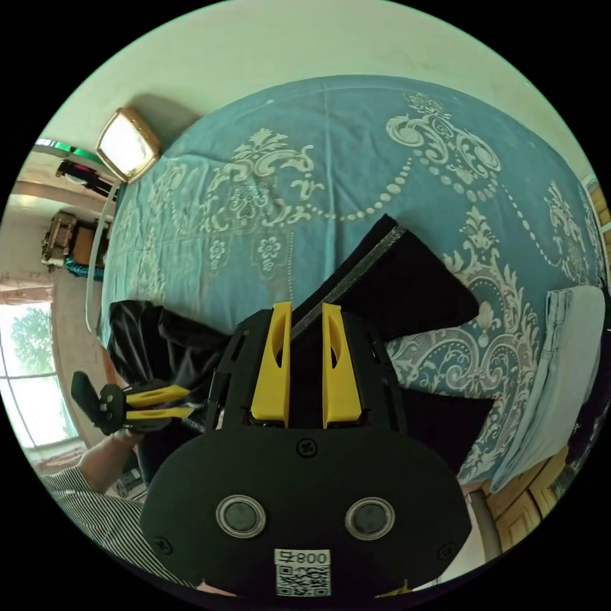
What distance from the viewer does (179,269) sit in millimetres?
444

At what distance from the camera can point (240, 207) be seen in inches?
14.83

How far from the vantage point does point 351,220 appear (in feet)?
1.00

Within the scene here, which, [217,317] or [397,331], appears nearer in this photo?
[397,331]

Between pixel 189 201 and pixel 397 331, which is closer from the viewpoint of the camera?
pixel 397 331

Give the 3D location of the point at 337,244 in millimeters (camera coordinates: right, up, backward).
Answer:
(56, 130, -313)

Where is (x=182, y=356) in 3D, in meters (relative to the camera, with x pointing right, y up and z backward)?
(-0.325, -0.107, -0.400)

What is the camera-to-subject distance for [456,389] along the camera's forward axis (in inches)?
9.77

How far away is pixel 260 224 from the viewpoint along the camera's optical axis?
36.0 centimetres

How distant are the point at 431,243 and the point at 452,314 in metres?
0.13

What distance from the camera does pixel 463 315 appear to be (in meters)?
0.25

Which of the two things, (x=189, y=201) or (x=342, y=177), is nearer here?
(x=342, y=177)

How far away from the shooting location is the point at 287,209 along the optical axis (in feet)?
1.12

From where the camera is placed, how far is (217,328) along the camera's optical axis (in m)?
0.39

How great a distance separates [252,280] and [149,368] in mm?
474

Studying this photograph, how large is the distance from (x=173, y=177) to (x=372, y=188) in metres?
0.77

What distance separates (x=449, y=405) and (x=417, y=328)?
164 millimetres

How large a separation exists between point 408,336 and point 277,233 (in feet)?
1.05

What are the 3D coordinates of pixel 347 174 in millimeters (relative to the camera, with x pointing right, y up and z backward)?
(85, 296, -304)

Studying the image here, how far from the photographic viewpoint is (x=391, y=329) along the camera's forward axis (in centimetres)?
27.9

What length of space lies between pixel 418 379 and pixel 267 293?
0.33m
